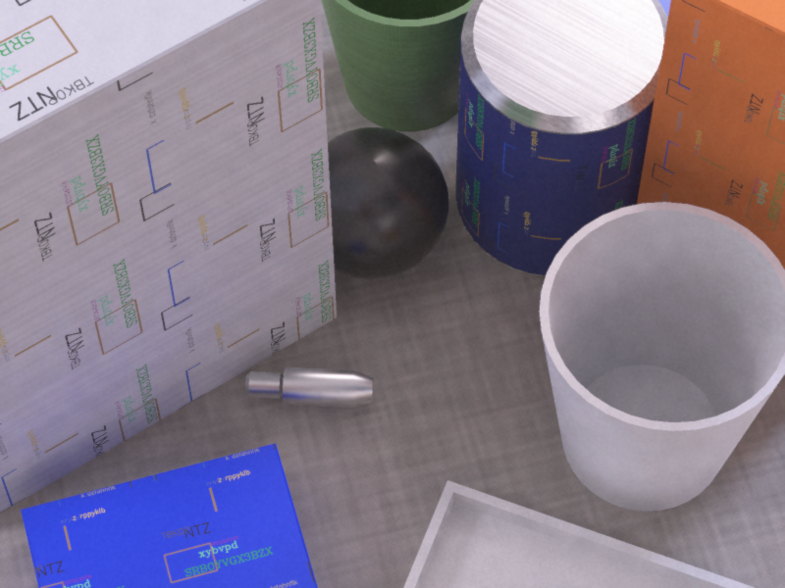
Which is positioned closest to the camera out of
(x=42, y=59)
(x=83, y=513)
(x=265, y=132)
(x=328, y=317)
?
(x=42, y=59)

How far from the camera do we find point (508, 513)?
0.859 meters

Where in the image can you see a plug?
(312, 386)

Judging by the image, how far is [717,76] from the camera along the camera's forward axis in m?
0.789

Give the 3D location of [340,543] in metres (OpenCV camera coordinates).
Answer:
(-0.018, 0.089, 0.866)

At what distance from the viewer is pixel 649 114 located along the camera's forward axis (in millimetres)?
836

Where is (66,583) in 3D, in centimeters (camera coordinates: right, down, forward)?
(-11.2, 9.9, 83.0)

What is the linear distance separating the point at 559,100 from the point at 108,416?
0.196 meters

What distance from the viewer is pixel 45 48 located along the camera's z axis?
0.702 meters

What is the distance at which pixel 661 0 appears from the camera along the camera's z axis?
92.7cm

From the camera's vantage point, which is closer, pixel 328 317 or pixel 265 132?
pixel 265 132

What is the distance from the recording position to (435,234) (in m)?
0.889

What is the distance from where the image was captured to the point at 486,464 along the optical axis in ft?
2.889

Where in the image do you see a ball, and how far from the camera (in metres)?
[384,203], 0.872 metres

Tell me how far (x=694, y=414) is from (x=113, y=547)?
0.217m

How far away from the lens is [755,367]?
0.839 m

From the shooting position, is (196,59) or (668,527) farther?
(668,527)

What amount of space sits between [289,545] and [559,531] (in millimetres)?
97

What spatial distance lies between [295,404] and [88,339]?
4.10 inches
